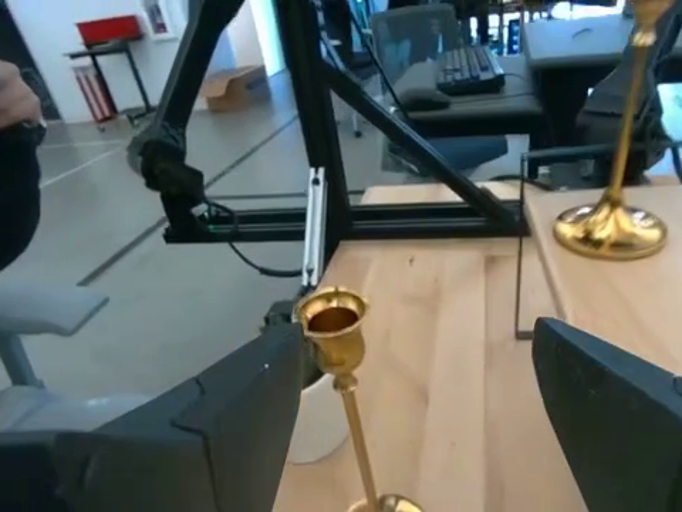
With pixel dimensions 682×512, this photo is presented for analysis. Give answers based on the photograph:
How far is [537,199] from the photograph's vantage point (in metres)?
0.34

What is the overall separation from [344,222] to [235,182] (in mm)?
2903

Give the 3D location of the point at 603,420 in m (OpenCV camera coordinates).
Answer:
(0.046, 0.029, 0.076)

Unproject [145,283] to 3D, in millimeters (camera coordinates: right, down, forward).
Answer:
(-962, 138, 2365)

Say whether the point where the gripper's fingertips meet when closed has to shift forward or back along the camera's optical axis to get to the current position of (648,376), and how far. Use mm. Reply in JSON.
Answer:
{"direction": "back", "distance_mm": 36}

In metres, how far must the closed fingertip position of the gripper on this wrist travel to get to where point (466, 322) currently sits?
0.37

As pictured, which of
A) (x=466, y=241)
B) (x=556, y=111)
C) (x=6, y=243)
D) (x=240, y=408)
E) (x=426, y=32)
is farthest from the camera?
(x=426, y=32)

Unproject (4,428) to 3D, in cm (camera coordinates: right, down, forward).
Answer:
(-46.9, 24.2, 67.9)

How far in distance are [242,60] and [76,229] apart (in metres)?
3.43

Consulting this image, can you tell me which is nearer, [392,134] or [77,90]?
[392,134]

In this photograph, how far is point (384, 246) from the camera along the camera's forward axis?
61.8cm

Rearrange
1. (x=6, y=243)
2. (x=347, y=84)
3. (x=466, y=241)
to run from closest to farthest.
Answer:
(x=347, y=84) → (x=466, y=241) → (x=6, y=243)

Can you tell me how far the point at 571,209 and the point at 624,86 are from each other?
0.874 feet

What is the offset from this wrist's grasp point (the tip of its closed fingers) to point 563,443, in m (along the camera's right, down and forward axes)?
(0.026, 0.019, -0.018)

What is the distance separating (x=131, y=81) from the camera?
5575mm

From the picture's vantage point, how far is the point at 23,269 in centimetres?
273.5

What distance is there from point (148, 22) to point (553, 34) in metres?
5.50

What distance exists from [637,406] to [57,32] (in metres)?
6.71

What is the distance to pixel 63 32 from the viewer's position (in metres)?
5.39

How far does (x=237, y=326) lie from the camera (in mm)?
1920

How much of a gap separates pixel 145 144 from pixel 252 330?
51.48 inches

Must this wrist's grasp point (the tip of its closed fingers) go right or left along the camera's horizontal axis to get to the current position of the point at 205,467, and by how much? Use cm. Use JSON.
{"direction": "left", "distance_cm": 3.6}

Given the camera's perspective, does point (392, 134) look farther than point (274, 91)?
No

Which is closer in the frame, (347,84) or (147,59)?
(347,84)

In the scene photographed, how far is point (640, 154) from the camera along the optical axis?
48.8cm

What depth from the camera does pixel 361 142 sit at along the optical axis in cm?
356.6

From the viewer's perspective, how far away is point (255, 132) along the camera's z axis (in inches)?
177.90
